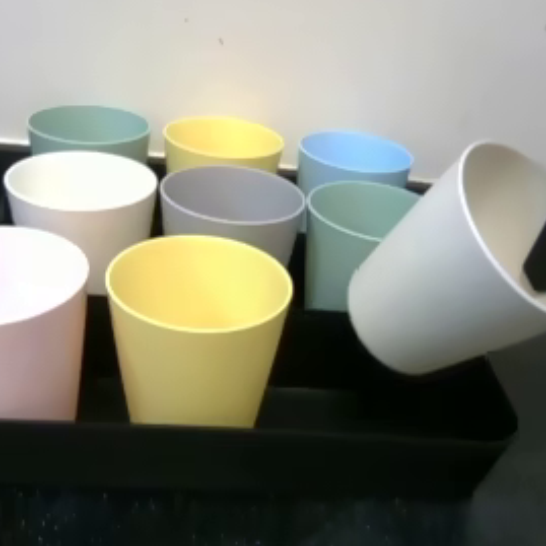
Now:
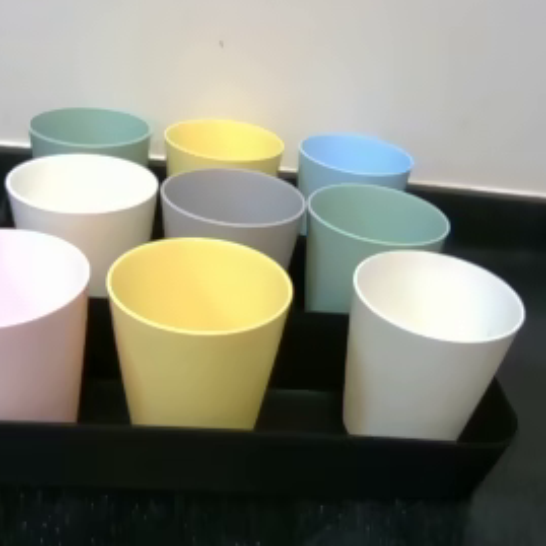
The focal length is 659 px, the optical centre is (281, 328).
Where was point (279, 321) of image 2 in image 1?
[278, 319]
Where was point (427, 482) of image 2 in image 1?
[427, 480]
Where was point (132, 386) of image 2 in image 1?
[132, 384]
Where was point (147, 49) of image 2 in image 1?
[146, 46]
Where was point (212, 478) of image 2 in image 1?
[211, 476]
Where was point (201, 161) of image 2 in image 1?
[201, 158]
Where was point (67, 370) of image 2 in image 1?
[66, 368]
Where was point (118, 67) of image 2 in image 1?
[117, 65]
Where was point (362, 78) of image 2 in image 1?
[362, 75]
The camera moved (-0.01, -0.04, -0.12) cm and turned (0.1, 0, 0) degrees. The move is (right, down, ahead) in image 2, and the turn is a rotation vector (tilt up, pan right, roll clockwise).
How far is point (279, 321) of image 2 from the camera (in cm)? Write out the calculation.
Same point in image 1: (278, 319)
Lens distortion: small
Without the rotation = (278, 319) rotated by (-0.1, 0, 0) degrees = (278, 320)
Disparity in x = 278 - 279 = -1 px, too small to triangulate
Depth ≈ 27.1 cm
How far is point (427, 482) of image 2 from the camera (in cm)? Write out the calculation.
Same point in image 1: (427, 480)
Lens distortion: small
Without the rotation = (427, 480) rotated by (-0.1, 0, 0) degrees = (427, 481)
Disparity in y = 481 - 482 = -1 px, too small to triangulate
Depth ≈ 30.4 cm
